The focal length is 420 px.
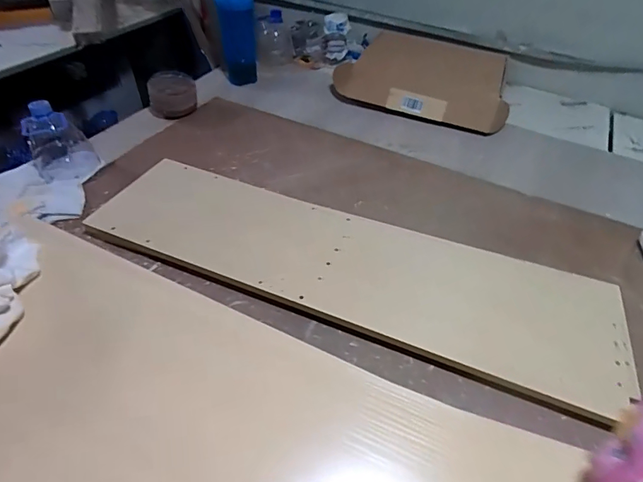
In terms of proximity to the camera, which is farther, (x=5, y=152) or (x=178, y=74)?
(x=5, y=152)

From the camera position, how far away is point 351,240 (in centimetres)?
67.0

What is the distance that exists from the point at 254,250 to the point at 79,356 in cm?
26.8

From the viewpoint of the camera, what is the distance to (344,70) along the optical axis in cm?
107.0

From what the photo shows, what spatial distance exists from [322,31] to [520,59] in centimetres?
60.6

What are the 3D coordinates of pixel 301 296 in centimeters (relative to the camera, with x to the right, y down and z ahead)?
(-2.7, 7.9, 58.9)

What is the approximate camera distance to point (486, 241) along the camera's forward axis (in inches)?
28.41

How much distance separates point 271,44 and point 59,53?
727mm

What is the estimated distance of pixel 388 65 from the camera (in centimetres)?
105.5

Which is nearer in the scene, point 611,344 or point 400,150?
point 611,344

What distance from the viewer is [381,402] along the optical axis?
1.469 ft

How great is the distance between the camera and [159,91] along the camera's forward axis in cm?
105.2

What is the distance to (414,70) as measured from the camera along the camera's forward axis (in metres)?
1.035

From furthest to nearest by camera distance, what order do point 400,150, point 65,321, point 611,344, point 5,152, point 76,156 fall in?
point 5,152
point 400,150
point 76,156
point 611,344
point 65,321

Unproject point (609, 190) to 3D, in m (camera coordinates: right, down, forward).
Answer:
(0.673, -0.118, 0.923)

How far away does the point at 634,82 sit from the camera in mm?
1093

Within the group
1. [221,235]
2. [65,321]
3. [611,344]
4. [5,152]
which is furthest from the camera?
[5,152]

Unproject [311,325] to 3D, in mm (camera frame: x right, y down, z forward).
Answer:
(-13, 121, 596)

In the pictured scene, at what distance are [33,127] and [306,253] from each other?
57.7 centimetres

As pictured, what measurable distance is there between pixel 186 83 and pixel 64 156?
1.156 feet

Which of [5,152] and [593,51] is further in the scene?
[5,152]

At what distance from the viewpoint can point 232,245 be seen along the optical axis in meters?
0.652

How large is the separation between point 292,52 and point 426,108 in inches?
21.42
